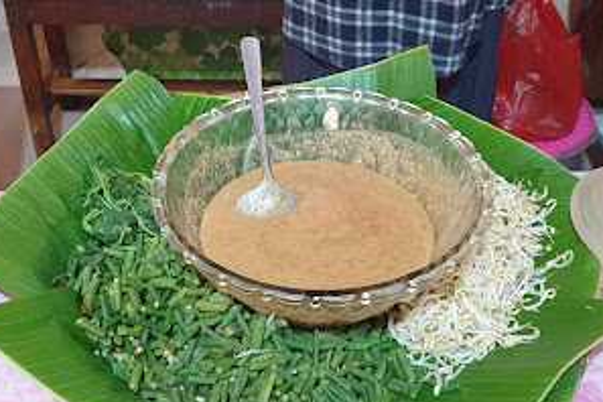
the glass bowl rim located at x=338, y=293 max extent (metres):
0.223
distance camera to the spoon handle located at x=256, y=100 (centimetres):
83.7
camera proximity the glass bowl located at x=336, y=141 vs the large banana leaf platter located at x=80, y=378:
large banana leaf platter
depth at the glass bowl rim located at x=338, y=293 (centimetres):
75.0
